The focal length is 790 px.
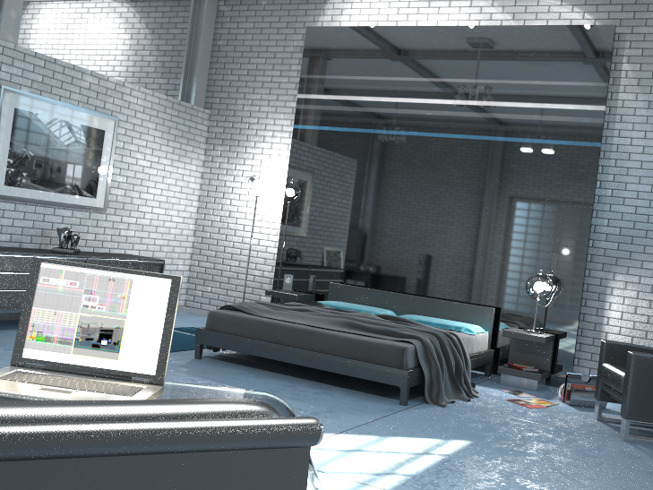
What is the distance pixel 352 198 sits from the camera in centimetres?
866

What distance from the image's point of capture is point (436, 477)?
13.4ft

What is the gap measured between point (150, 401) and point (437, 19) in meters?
8.24

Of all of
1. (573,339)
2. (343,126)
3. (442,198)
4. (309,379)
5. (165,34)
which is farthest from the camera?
(165,34)

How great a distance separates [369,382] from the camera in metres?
6.58

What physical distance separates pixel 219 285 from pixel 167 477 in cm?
896

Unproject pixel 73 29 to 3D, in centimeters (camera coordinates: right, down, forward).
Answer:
(-346, -296, 1093)

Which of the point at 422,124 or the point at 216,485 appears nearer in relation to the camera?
the point at 216,485

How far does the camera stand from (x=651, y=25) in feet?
24.4

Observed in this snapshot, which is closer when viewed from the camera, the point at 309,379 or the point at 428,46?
the point at 309,379

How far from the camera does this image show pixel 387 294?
8249mm

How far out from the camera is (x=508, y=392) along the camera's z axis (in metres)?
6.89

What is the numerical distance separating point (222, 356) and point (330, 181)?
2653mm

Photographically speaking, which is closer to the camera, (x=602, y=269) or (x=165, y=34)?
(x=602, y=269)

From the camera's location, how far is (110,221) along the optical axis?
8.51m

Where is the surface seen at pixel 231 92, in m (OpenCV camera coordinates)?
(-1.15, -1.85, 9.65)

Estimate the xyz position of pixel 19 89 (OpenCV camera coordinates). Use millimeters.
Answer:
(-2795, -1420, 7280)

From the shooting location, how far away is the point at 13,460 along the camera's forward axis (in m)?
0.63

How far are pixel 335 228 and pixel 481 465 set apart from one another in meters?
4.61

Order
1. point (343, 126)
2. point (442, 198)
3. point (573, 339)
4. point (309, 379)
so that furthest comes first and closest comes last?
1. point (343, 126)
2. point (442, 198)
3. point (573, 339)
4. point (309, 379)

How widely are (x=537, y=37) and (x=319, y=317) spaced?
3.63 metres

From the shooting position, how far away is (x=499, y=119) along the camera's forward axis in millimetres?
7932

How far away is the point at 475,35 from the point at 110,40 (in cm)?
510
